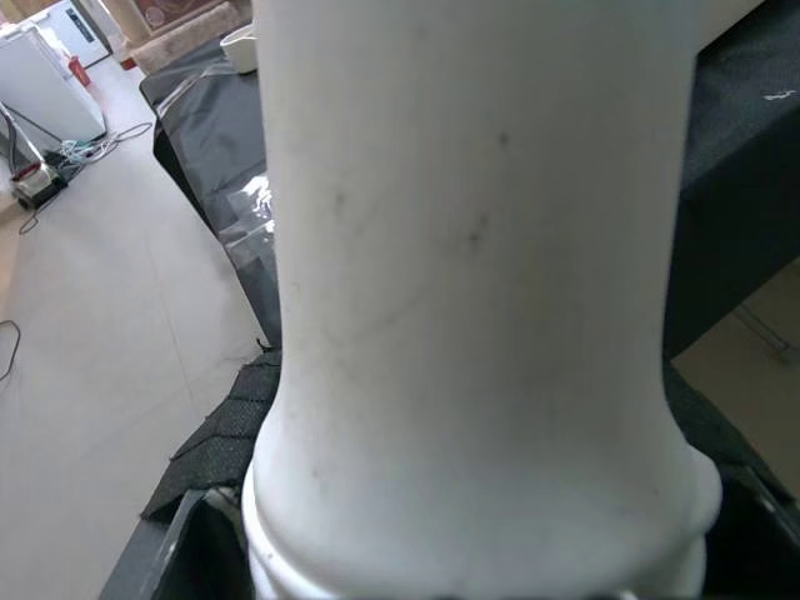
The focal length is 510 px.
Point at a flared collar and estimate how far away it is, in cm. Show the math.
Pixel: (481, 525)
Opposite edges: (280, 300), (664, 300)
Span in pixels = 664 - 280 = 384 px
Real span ~ 4.5 cm
Depth = focal length * real span / span in pixels = 510 * 4.5 / 384 = 6.0 cm
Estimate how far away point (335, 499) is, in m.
0.059
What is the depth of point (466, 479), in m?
0.056
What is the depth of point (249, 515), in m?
0.064
